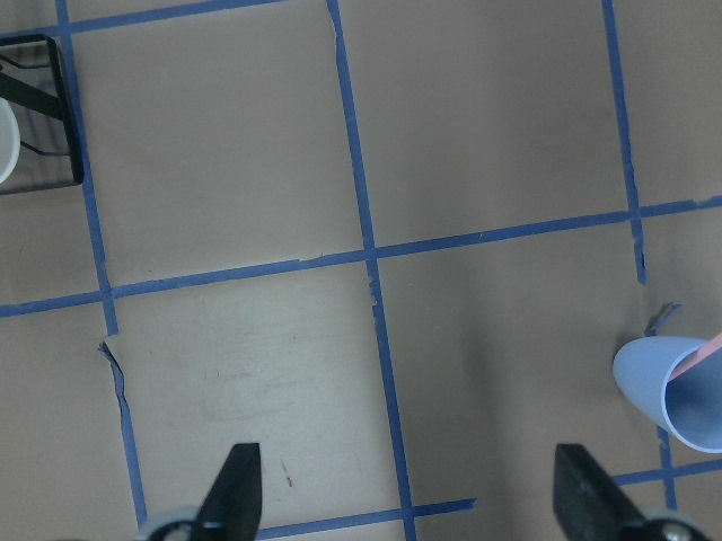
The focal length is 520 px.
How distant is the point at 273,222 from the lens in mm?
472

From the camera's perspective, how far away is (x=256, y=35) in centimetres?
46.7

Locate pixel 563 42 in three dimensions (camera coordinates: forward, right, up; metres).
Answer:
(0.468, 0.177, 0.204)

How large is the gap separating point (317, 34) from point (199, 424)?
1.213ft

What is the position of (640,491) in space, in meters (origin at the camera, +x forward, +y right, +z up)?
(0.482, 0.254, -0.207)

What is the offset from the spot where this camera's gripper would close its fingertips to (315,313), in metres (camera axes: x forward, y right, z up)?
(0.315, -0.058, 0.018)

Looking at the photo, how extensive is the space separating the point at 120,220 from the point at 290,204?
0.155 m

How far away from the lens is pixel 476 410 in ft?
1.570

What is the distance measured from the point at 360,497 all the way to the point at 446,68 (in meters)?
0.399

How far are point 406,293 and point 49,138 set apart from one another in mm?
350

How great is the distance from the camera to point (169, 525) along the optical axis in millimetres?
104

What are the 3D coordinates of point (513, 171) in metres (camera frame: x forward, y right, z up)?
(0.472, 0.134, 0.088)

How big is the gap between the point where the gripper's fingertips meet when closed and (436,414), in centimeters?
33.1

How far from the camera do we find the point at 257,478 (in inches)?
5.68

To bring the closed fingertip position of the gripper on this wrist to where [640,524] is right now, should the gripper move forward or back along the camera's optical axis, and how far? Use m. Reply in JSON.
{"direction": "back", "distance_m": 0.050}

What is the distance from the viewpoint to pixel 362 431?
1.571 ft

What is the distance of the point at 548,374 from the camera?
0.478m

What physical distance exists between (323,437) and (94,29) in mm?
423

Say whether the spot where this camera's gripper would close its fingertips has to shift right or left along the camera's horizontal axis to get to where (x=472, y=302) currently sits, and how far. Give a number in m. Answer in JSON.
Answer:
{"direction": "right", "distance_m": 0.085}

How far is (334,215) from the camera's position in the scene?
472 millimetres

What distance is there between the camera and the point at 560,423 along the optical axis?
479 millimetres

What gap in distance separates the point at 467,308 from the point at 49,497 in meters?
0.423
